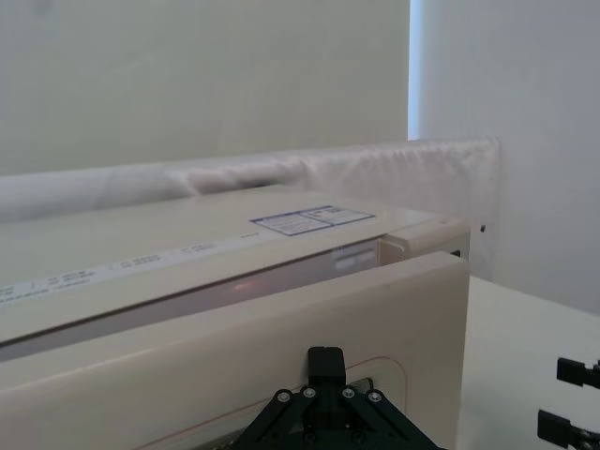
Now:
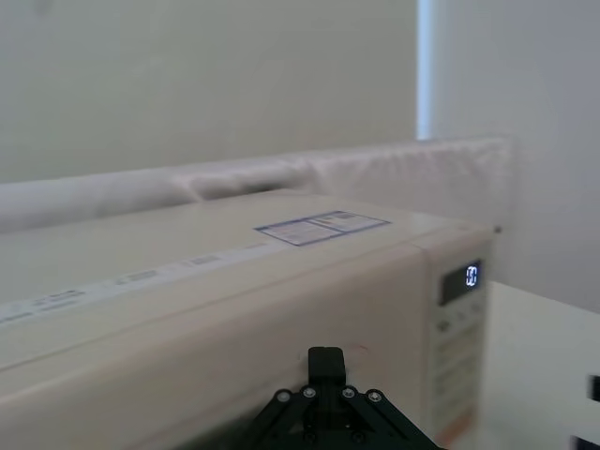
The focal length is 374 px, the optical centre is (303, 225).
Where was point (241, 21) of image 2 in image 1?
[237, 21]
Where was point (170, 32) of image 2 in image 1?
[167, 31]
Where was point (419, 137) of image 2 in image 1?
[409, 138]
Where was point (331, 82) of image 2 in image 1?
[323, 83]
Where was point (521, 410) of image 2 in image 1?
[498, 396]
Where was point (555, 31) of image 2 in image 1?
[539, 38]
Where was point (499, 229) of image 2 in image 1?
[483, 227]
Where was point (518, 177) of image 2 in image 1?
[503, 178]
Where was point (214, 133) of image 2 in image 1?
[209, 130]
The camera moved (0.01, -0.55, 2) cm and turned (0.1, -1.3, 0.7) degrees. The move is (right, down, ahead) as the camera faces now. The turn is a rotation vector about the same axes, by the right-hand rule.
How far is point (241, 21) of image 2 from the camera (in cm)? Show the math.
In image 1: (237, 21)
Lens distortion: small
Without the rotation = (237, 21) rotated by (-0.1, 1.3, -0.7) degrees = (243, 23)
Parallax in x = 243 - 241 = 2 px, too small to triangulate
Depth by eye ≈ 58.3 cm
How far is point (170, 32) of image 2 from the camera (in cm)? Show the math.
In image 1: (167, 31)
Lens distortion: small
Without the rotation = (167, 31) rotated by (-0.1, 1.3, -0.7) degrees = (174, 35)
Parallax in x = 174 - 170 = 4 px, too small to triangulate
Depth by eye ≈ 52.2 cm
